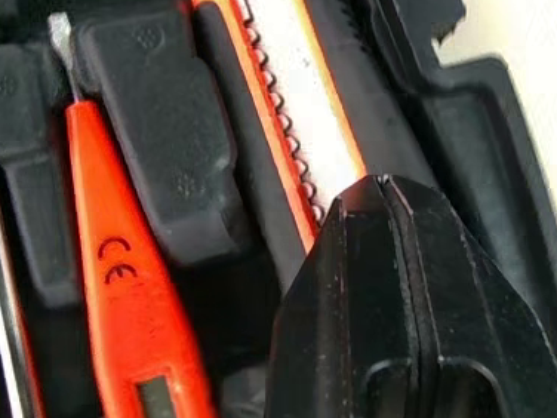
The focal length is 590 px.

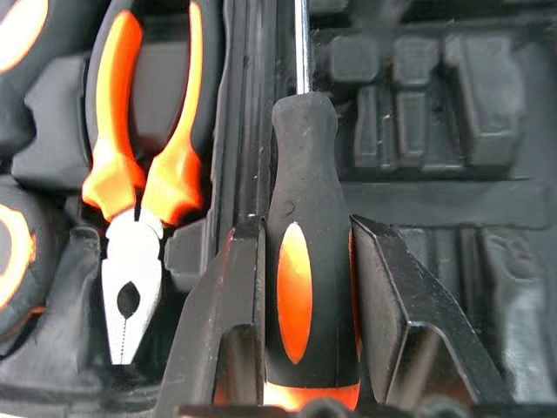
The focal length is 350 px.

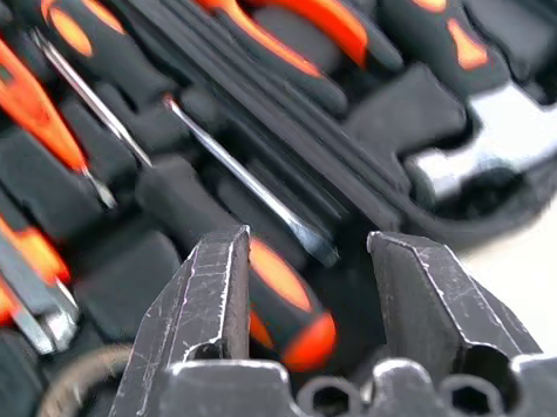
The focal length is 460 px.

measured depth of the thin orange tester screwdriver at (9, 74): 188 mm
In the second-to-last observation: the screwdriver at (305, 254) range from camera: 76 mm
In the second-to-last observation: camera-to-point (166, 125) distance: 131 mm
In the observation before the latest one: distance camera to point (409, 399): 59 mm
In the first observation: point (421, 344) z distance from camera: 61 mm
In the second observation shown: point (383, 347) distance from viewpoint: 63 mm
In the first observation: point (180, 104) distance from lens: 107 mm
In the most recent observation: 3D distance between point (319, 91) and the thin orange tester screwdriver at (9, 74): 125 mm
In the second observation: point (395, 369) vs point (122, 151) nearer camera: Point (395, 369)
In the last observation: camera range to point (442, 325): 67 mm
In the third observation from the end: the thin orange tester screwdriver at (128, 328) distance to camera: 103 mm
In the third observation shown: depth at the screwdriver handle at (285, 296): 149 mm
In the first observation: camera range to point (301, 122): 112 mm
